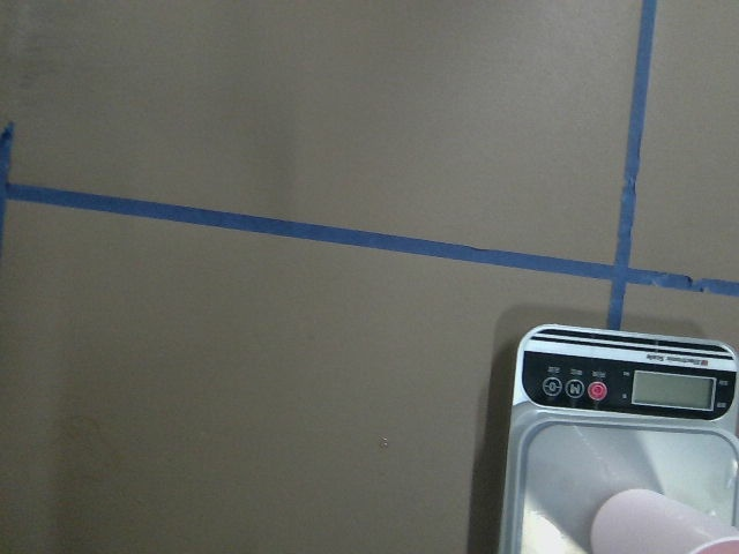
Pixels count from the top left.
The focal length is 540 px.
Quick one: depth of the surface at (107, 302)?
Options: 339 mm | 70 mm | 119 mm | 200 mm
339 mm
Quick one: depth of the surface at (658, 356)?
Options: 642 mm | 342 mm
342 mm
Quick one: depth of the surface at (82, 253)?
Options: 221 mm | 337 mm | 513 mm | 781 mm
337 mm
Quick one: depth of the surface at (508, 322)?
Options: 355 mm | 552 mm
355 mm
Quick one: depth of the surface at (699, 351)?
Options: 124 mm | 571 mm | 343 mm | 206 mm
343 mm
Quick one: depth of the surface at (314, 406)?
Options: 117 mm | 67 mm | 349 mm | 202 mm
349 mm
